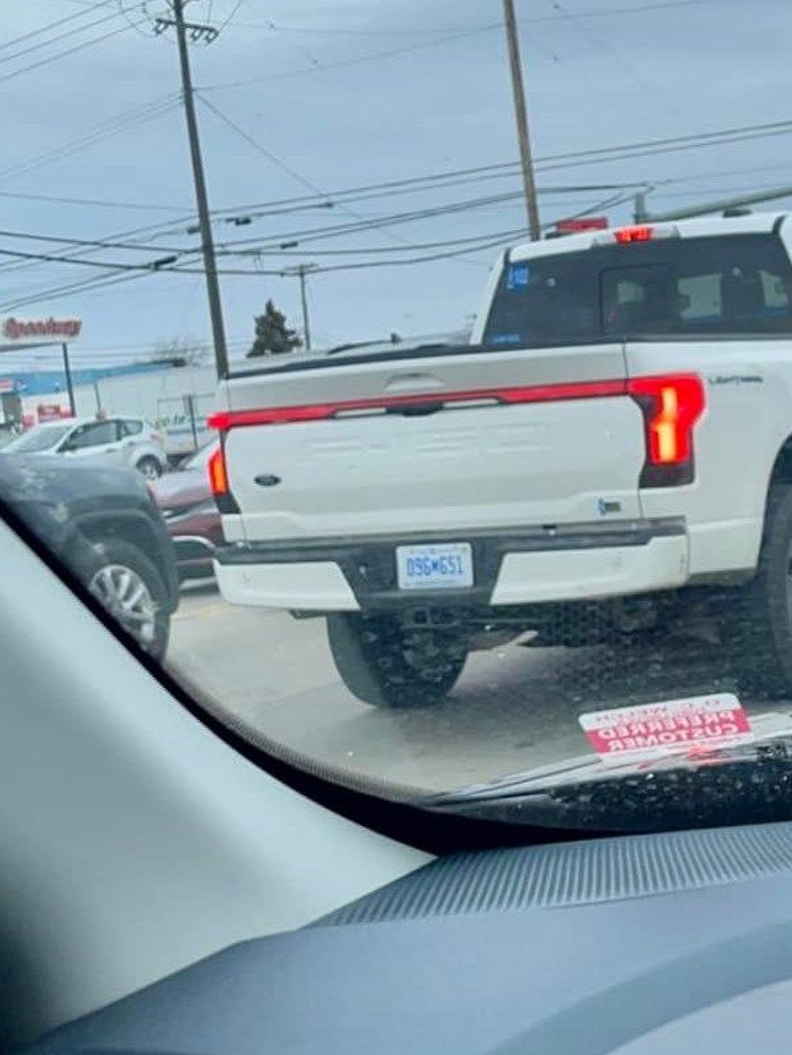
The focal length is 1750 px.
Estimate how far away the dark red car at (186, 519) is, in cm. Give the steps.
Edges: (186, 457), (195, 580)
Actual size ≈ 31.9 cm
Apparent size = sqrt((195 - 186)^2 + (580 - 457)^2) = 123 px
Depth = focal length * actual size / apparent size = 1750 * 31.9 / 123 = 453.9 cm
